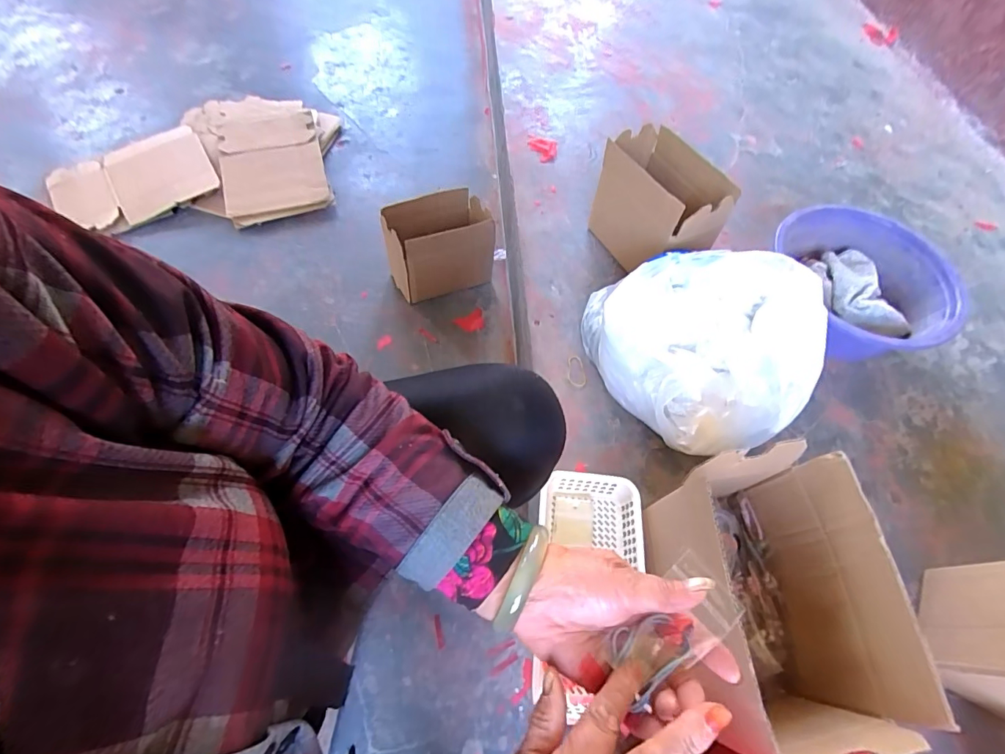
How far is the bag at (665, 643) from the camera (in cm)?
29.8
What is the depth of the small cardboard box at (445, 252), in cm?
96.1
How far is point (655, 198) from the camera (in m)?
0.701
